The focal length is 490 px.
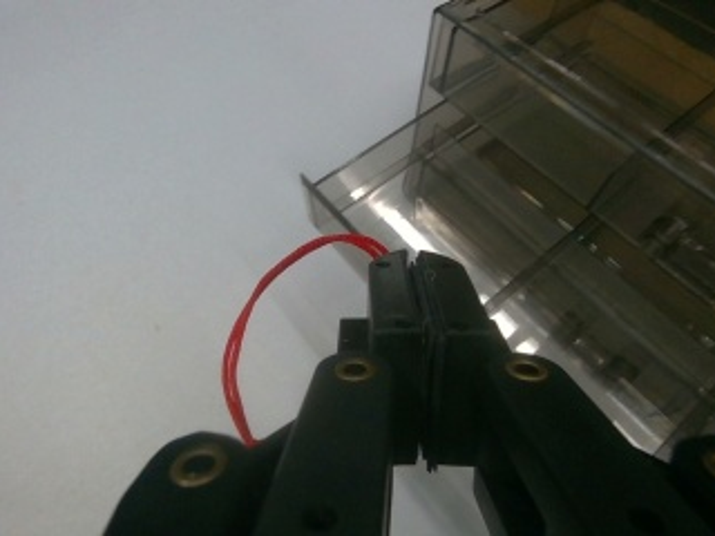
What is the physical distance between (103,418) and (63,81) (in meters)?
0.216

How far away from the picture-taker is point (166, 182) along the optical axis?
25.9cm

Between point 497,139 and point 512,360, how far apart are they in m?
0.129

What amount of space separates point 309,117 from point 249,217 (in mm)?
78

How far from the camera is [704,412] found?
172 millimetres

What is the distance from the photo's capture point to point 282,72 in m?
0.305

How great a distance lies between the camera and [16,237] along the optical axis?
9.42 inches

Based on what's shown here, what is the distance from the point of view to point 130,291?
0.226 metres

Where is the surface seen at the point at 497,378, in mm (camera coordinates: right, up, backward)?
(20, -16, -70)

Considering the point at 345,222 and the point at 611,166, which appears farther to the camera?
the point at 345,222

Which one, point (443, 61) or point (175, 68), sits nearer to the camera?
point (443, 61)

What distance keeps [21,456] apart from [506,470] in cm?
19.9

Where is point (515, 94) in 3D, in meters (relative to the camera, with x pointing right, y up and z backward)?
(0.053, 0.059, -0.164)

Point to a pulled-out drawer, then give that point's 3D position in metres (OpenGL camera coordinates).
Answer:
(383, 211), at (0.013, 0.030, -0.252)

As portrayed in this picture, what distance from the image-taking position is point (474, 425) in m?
0.078

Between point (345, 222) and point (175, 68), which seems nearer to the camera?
point (345, 222)

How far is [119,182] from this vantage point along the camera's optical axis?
25.8cm

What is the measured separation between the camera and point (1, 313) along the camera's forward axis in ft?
0.719
